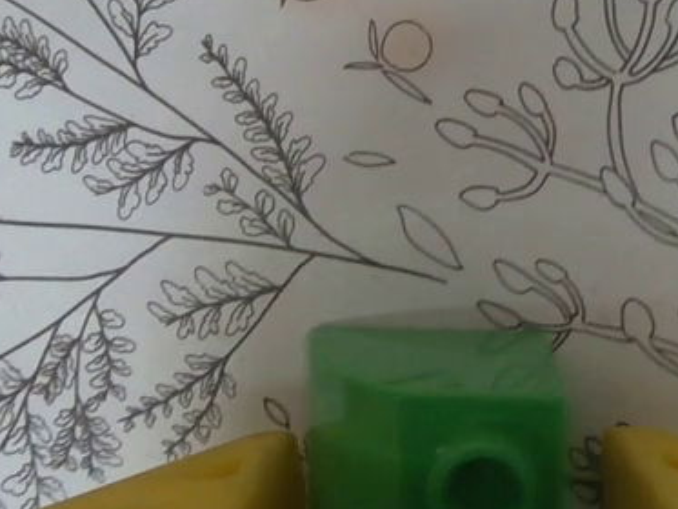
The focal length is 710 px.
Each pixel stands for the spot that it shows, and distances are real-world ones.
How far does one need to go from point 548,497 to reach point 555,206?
0.121ft

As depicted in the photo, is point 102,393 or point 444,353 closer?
point 444,353

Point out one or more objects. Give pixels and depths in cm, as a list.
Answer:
- green brick (437, 475): 7.2 cm

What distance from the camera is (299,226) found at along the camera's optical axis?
0.099 m

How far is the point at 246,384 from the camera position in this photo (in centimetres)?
10.2

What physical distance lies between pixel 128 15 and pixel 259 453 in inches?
2.41

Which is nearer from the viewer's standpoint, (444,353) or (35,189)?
(444,353)

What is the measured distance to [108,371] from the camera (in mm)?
107

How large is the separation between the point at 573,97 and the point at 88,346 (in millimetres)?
76

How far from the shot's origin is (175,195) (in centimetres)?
10.2

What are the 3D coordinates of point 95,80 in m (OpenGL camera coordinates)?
(-0.034, 0.024, -0.103)

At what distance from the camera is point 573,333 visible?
0.302ft

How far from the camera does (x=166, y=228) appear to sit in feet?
0.336

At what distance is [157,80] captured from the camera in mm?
101

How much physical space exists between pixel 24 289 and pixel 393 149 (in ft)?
0.185

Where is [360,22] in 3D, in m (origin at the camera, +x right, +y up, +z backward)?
(0.003, 0.031, -0.094)

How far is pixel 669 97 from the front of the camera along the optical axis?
86 millimetres
